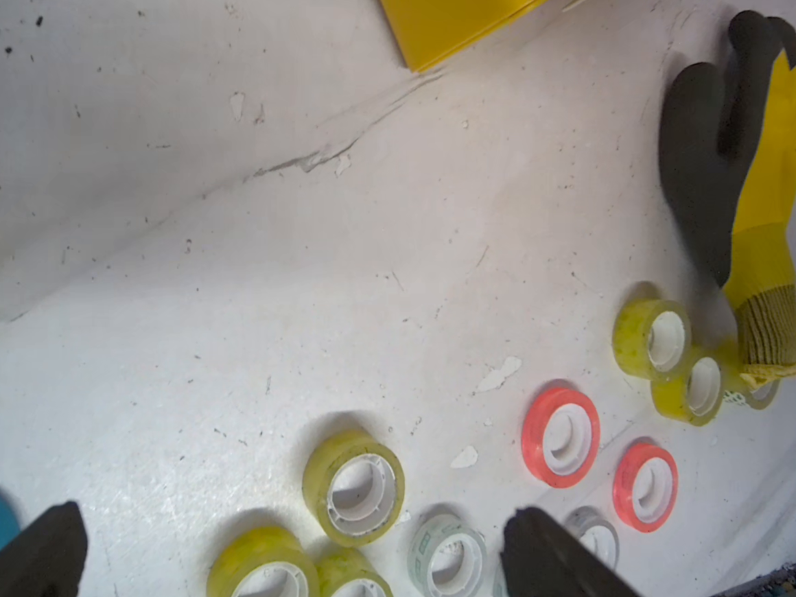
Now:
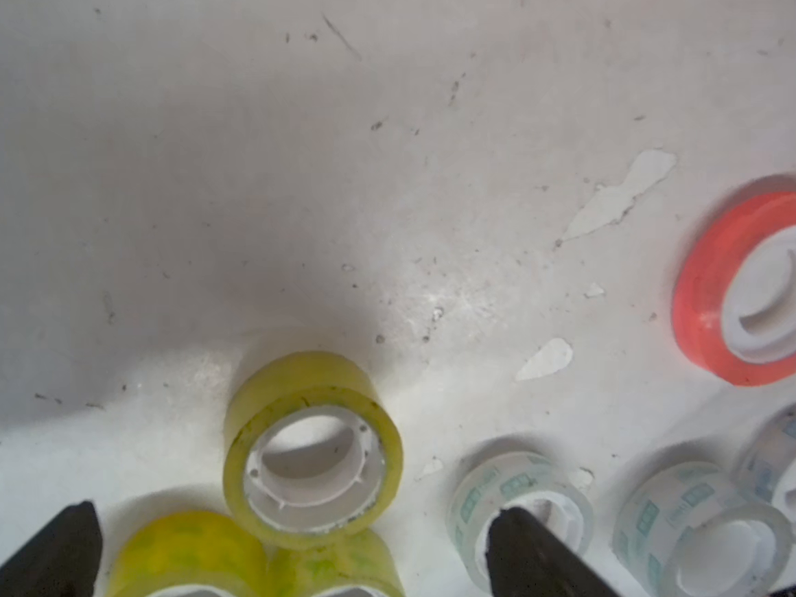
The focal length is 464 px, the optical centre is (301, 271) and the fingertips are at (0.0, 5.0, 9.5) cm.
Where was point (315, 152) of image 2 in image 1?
[378, 327]
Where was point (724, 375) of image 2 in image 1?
[546, 480]
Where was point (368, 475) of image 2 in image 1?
[383, 505]
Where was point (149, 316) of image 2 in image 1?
[285, 394]
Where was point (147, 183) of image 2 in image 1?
[304, 325]
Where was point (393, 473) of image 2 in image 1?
[398, 503]
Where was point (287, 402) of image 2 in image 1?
[358, 448]
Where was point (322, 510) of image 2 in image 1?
[358, 523]
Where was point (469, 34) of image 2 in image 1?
[445, 291]
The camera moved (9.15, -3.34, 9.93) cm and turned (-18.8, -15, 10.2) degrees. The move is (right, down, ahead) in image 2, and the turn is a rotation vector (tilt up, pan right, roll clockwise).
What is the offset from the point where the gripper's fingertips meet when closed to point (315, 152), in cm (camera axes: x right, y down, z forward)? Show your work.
Same point in image 1: (378, 327)
Lens distortion: small
Corrected for the turn = (378, 327) rotated by (18.8, 15, -10.2) degrees = (511, 143)
Shift in x = 511 - 315 = 196 px
Pixels from centre = 511 - 301 = 210 px
Depth = (focal length * move right - pixels from centre * move ahead) / shift = (464 * 9.15 - 210 * 9.93) / 196 = (4245.6 - 2085.3) / 196 = 2160.3 / 196 = 11.0 cm
Right of the camera ~ 0.3 cm
Down from the camera ~ -2.6 cm
From the fingertips = (right, down, depth) - fingertips = (0.3, -2.6, 11.0) - (0.0, 5.0, 9.5) = (0.3, -7.6, 1.5) cm
Would the fingertips close on that exact spot? no
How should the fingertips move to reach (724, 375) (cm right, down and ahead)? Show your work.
Same point in image 1: (546, 480)
Lens distortion: small, but non-square pixels can throw off triangulation
Depth ~ 13.7 cm
Right of the camera ~ 12.6 cm
Down from the camera ~ 2.9 cm
From the fingertips = (right, down, depth) - fingertips = (12.6, 2.9, 13.7) - (0.0, 5.0, 9.5) = (12.6, -2.1, 4.2) cm
Would the fingertips close on that exact spot? no
